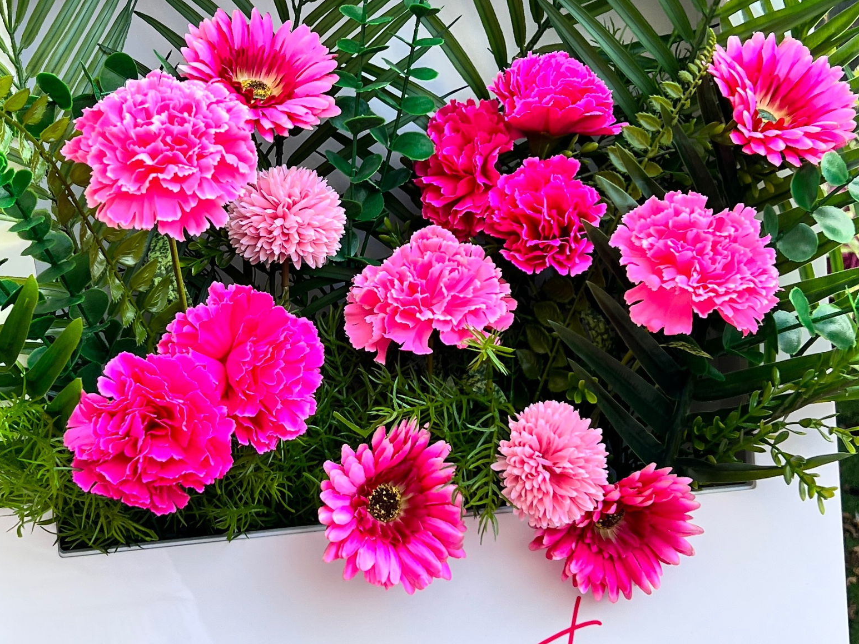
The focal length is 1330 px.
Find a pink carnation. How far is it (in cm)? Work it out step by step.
Location: (164, 154)
Edge pixels: (64, 154), (255, 154)
Apparent size = 255 - 64 = 191 px
True size ≈ 10.3 cm
Distance from the camera = focal length · true size / apparent size = 1330 · 10.3 / 191 = 71.7 cm
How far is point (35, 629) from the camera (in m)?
0.828
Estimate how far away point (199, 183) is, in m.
0.716
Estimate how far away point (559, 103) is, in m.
0.836
